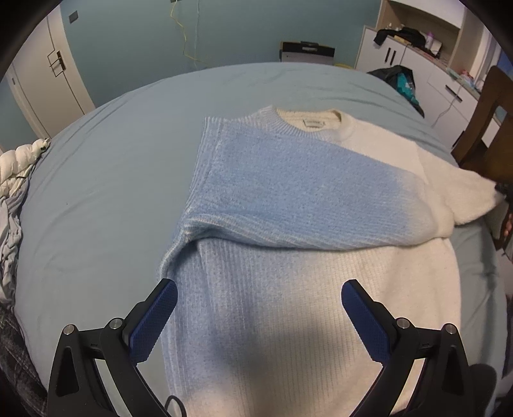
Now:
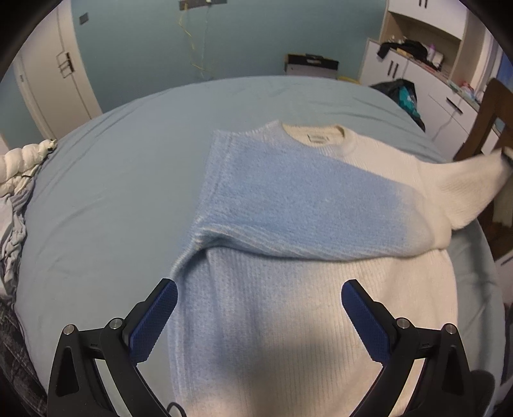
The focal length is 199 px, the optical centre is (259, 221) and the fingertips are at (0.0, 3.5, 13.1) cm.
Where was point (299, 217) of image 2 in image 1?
[295, 204]
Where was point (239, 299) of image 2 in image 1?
[232, 293]
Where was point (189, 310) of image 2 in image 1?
[180, 305]
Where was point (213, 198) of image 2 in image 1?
[203, 187]
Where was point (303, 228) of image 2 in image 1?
[299, 216]
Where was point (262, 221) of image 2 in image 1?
[255, 210]
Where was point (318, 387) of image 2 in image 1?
[317, 385]
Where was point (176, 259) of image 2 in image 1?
[166, 252]
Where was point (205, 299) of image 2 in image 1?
[197, 293]
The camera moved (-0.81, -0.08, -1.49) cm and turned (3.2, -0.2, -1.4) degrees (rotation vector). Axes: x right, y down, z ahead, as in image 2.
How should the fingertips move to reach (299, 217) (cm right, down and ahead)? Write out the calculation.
Same point in image 1: (295, 204)
Lens distortion: small
With the camera's turn undone = (295, 204) rotated by (-3.2, 0.2, 1.4) degrees = (296, 216)
Shift in x = 296 - 299 = -3 px, too small to triangulate
Estimated depth ≈ 28.7 cm
Right of the camera = (x - centre x) × depth / focal length = (299 - 259) × 28.7 / 199 = 5.8 cm
Down from the camera = (y - centre y) × depth / focal length = (217 - 221) × 28.7 / 199 = -0.6 cm
From the fingertips = (right, down, depth) - fingertips = (5.8, -0.6, 28.7) - (0.0, 3.5, 13.1) = (5.8, -4.1, 15.6) cm
Is that point where the fingertips would close? no
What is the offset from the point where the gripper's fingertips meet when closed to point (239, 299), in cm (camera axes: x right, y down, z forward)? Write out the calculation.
Same point in image 1: (232, 293)
Lens distortion: small
With the camera's turn undone = (232, 293) rotated by (-3.2, 0.2, 1.4) degrees = (230, 305)
Shift in x = 230 - 239 = -9 px, too small to triangulate
Estimated depth ≈ 21.8 cm
Right of the camera ≈ -2.3 cm
Down from the camera ≈ 9.1 cm
From the fingertips = (right, down, depth) - fingertips = (-2.3, 9.1, 21.8) - (0.0, 3.5, 13.1) = (-2.3, 5.6, 8.7) cm
Is that point where the fingertips would close? no
